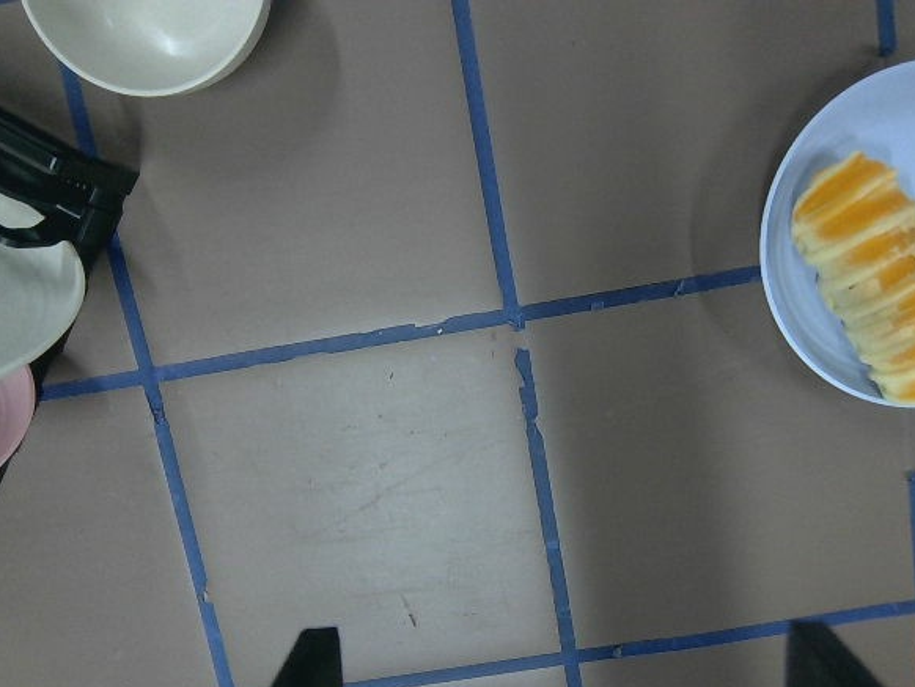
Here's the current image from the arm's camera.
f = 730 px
Moving straight along its axis, the tool tip reaches the level of the bread after 257 millimetres.
In the gripper frame, the vertical correction needed to align with the bread is 84 millimetres up.
The lateral move that lines the hand up with the bread is 199 millimetres right.
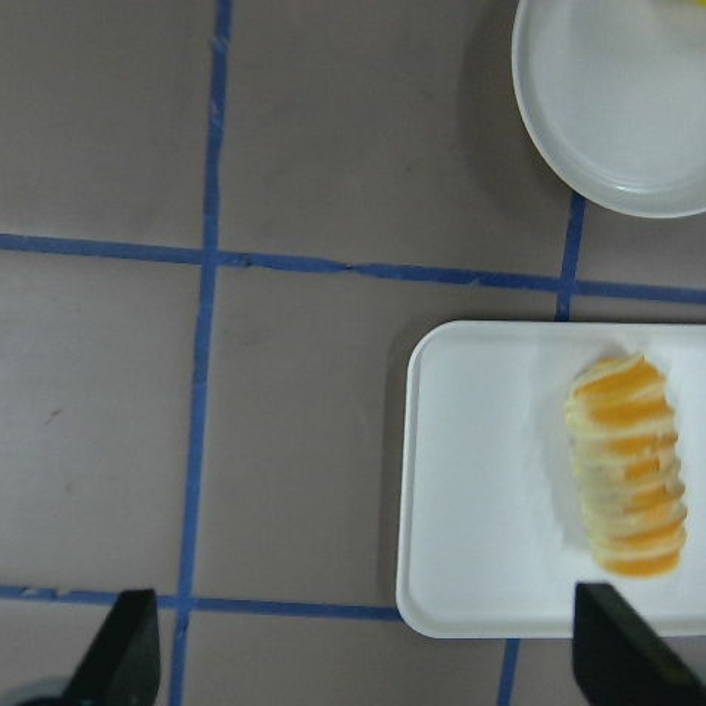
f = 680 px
Moving straight along its axis, the tool tip reaches the level of the plate located at [494, 555] after 310 millimetres.
The lateral move that lines the hand up with the plate located at [494, 555] is 117 millimetres right.
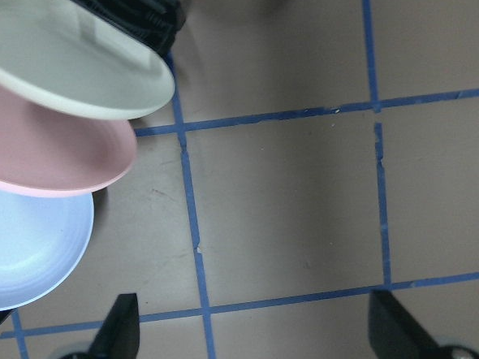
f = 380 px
Moving straight along its axis, the tool tip reaches the level of the plate located at [41, 45] after 197 millimetres.
The lateral move that lines the hand up with the plate located at [41, 45] is 177 millimetres left.
